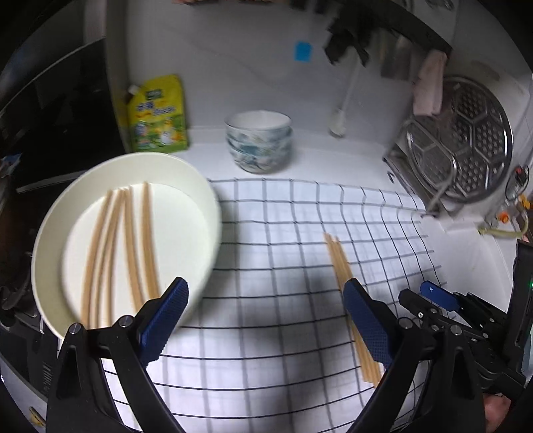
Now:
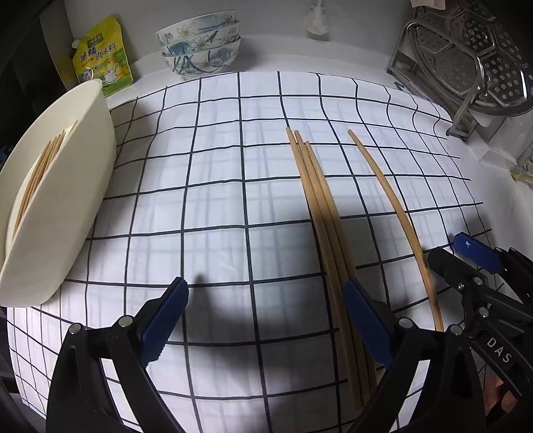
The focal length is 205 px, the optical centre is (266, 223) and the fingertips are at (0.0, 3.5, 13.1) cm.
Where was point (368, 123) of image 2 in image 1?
[368, 221]
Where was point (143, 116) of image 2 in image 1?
[218, 201]
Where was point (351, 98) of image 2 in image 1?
[359, 204]
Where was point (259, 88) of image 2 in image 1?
[303, 194]
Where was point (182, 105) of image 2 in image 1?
[251, 202]
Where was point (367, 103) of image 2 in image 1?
[369, 207]
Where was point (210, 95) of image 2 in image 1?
[271, 196]
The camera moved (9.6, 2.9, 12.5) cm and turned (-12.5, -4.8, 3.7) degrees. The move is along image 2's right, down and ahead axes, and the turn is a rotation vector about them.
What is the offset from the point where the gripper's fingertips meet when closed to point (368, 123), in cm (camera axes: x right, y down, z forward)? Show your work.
Same point in image 1: (368, 221)
Lens distortion: too large to triangulate
Estimated depth: about 20.0 cm
Right of the camera: about 12.1 cm
Down from the camera: about -11.9 cm
From the fingertips = (right, down, depth) - fingertips = (12.1, -11.9, 20.0) - (0.0, 3.5, 13.1) = (12.1, -15.4, 6.9) cm
If I closed now, would that point be between the fingertips? no
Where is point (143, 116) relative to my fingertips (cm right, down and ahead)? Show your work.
Same point in image 1: (218, 201)
Lens distortion: too large to triangulate
Estimated depth: about 19.2 cm
Right of the camera: about -15.1 cm
Down from the camera: about -13.2 cm
From the fingertips = (right, down, depth) - fingertips = (-15.1, -13.2, 19.2) - (0.0, 3.5, 13.1) = (-15.1, -16.7, 6.1) cm
If I closed now, would that point be between the fingertips? no
